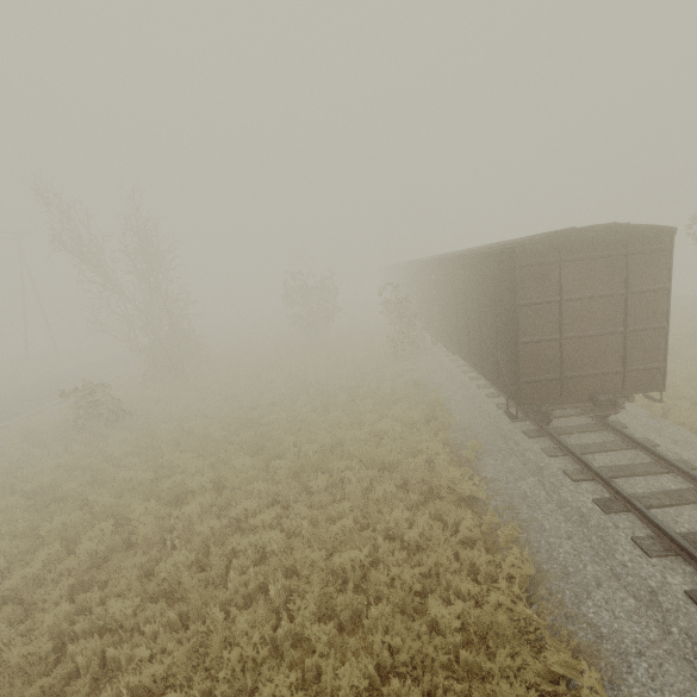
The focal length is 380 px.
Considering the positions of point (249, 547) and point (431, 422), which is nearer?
point (249, 547)

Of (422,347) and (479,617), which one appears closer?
(479,617)

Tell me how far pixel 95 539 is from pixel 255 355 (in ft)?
61.2

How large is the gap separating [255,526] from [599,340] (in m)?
8.66

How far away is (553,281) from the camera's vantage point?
826 centimetres

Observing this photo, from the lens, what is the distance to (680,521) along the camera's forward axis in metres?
6.16

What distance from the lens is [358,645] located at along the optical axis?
5.52 m

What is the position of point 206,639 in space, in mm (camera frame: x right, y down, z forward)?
(-2226, 4587, 6018)

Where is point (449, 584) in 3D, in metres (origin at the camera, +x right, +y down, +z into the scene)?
(1.65, 3.84, 6.10)

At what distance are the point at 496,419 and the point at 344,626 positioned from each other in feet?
23.3

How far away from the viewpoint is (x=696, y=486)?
686 cm

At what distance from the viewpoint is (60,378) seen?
1062 inches

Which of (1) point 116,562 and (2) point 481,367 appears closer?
(1) point 116,562

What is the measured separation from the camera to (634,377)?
8.64 meters

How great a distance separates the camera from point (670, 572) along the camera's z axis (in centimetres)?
525

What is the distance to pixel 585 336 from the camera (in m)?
8.44

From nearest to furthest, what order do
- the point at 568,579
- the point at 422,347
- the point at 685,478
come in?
the point at 568,579 → the point at 685,478 → the point at 422,347

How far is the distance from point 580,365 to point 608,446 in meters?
2.00

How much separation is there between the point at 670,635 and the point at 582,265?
6558 millimetres

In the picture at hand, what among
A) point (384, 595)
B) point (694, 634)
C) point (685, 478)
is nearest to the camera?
point (694, 634)

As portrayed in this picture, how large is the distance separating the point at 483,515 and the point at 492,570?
171 centimetres

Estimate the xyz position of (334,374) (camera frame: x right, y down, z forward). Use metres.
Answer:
(-0.72, 1.39, 19.97)

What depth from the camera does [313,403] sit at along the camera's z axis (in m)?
15.0
